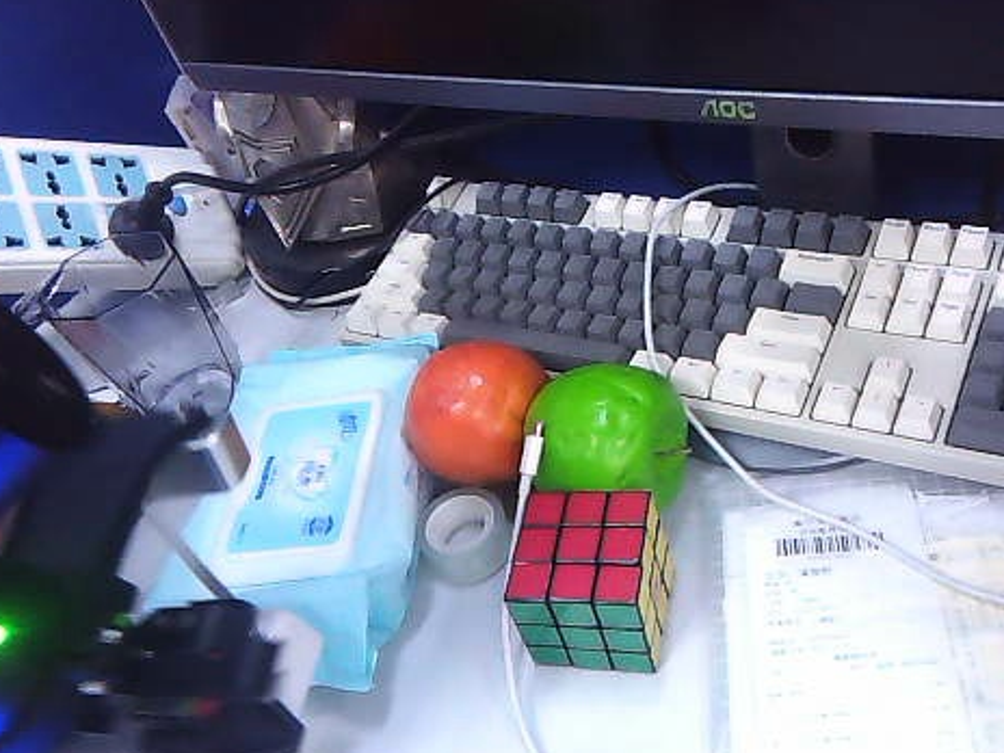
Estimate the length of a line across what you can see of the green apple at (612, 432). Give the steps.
True span ≈ 7.8 cm
Endpoints: (528, 414), (686, 448)
Span in the image = sqrt((686 - 528)^2 + (448 - 414)^2) = 162 px
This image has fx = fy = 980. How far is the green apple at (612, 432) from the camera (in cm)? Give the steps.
Depth = focal length * true span / span in the image = 980 * 7.8 / 162 = 47.2 cm
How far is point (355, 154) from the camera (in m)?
0.579
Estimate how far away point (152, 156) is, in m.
0.686
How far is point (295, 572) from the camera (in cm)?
46.1
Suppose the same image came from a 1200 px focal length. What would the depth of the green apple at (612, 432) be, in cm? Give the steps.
Depth = focal length * true span / span in the image = 1200 * 7.8 / 162 = 57.8 cm
